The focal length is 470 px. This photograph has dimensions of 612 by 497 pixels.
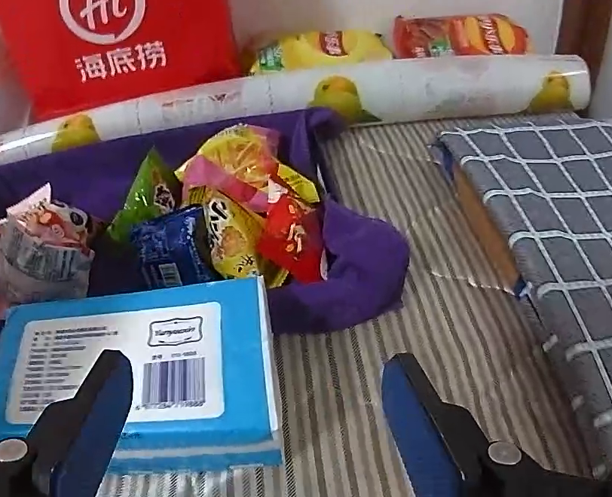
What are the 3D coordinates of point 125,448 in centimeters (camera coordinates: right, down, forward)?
(-8.3, 9.5, 19.3)

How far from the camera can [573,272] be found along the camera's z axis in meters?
0.263

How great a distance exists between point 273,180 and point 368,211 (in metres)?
0.089

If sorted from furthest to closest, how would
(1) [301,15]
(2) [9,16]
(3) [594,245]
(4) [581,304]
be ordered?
(1) [301,15] → (2) [9,16] → (3) [594,245] → (4) [581,304]

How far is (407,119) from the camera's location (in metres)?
0.439

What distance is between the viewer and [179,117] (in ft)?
1.304

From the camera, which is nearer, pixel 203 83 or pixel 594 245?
pixel 594 245

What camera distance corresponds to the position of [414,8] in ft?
1.696

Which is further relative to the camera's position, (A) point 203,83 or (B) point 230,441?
(A) point 203,83

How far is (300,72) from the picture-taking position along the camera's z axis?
409 mm

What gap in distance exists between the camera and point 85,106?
1.411 feet

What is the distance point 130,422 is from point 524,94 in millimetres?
455

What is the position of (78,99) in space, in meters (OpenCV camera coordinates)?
(-0.235, -0.157, 0.427)

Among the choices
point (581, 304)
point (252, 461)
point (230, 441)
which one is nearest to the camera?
point (230, 441)

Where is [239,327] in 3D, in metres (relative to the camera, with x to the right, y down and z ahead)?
(-0.032, 0.038, 0.221)

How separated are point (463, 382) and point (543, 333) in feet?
0.206

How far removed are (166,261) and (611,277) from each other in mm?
299

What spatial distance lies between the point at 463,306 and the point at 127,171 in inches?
12.16

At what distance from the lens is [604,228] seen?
30.1 cm

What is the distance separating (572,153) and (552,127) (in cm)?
3.8

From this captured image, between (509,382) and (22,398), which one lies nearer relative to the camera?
(22,398)

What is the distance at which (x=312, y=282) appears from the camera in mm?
267

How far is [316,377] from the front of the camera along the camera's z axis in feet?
0.872
